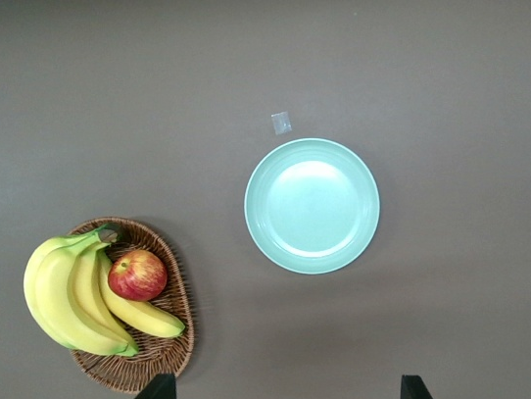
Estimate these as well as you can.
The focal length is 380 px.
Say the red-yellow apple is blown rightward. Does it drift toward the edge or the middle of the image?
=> the middle
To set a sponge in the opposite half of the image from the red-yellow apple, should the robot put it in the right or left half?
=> right
